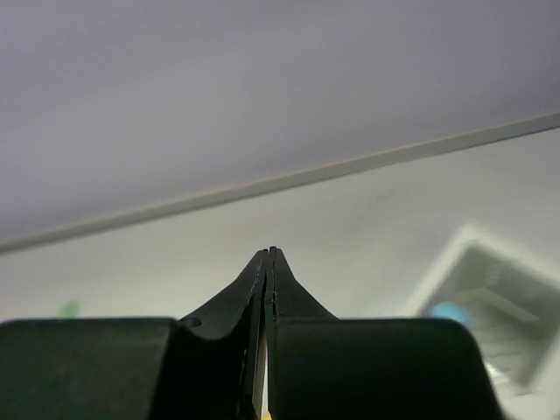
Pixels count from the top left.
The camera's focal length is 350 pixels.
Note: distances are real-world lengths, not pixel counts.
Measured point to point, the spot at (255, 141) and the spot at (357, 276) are 23.9 centimeters apart.
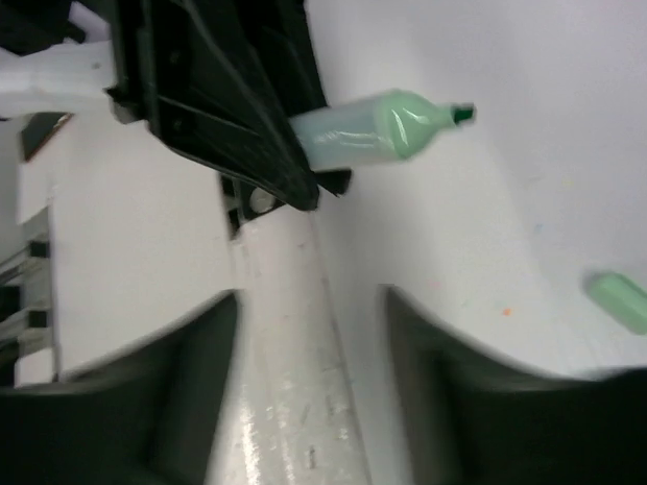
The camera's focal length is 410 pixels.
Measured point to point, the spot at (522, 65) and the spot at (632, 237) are 15.2 centimeters apart.
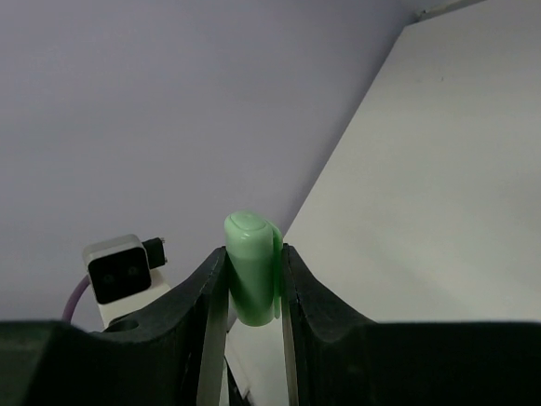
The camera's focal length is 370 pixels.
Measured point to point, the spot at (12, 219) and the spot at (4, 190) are 4.6 centimeters apart.
